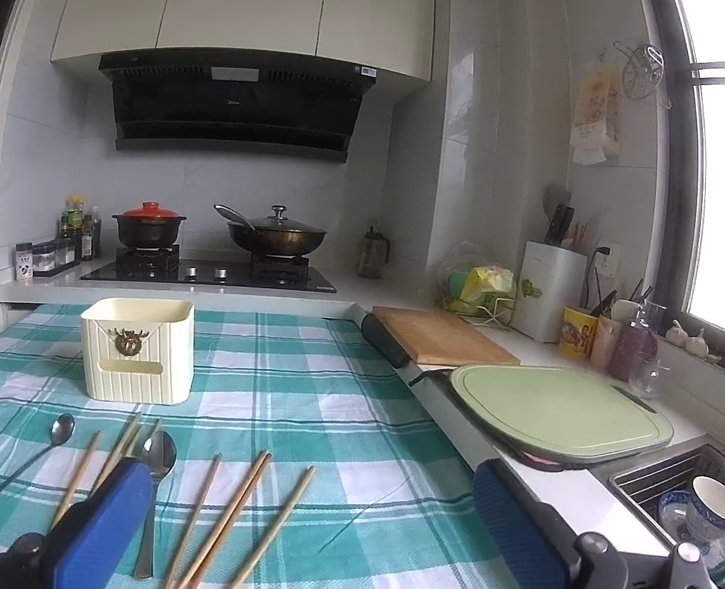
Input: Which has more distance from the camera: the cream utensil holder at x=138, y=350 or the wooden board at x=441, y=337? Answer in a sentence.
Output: Depth comparison of the wooden board at x=441, y=337 and the cream utensil holder at x=138, y=350: the farther is the wooden board.
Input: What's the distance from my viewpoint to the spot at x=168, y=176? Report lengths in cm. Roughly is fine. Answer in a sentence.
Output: Relative to the camera, the spot at x=168, y=176 sits at a depth of 135 cm.
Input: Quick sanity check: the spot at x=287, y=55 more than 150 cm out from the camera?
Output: No
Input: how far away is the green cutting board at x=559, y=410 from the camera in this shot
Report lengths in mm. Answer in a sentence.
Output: The camera is separated from the green cutting board at x=559, y=410 by 501 mm.
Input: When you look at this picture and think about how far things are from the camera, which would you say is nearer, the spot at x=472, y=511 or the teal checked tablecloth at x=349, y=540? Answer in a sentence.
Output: The nearer to the camera, of the spot at x=472, y=511 and the teal checked tablecloth at x=349, y=540, is the teal checked tablecloth at x=349, y=540.
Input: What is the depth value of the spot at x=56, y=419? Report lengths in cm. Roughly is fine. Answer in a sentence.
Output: The estimated depth of the spot at x=56, y=419 from the camera is 38 cm.
